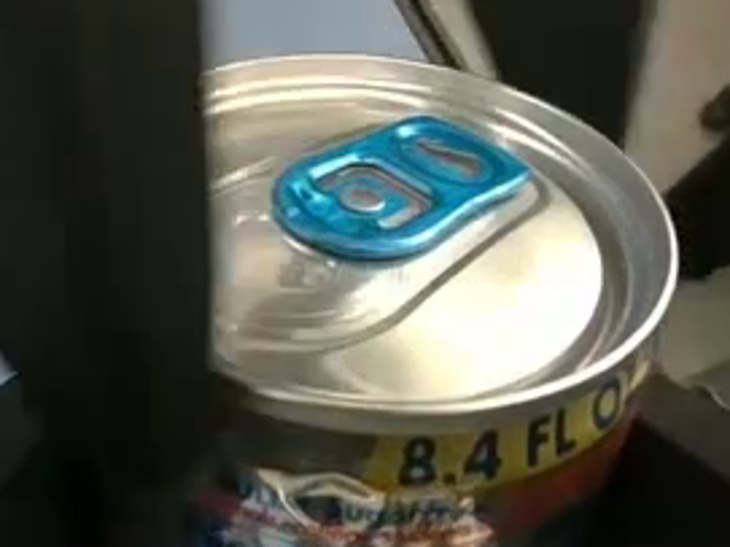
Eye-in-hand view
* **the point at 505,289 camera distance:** 90 millimeters
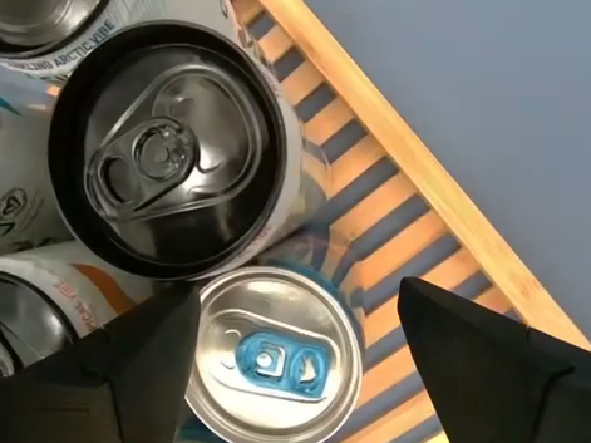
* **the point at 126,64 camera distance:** 84 millimeters
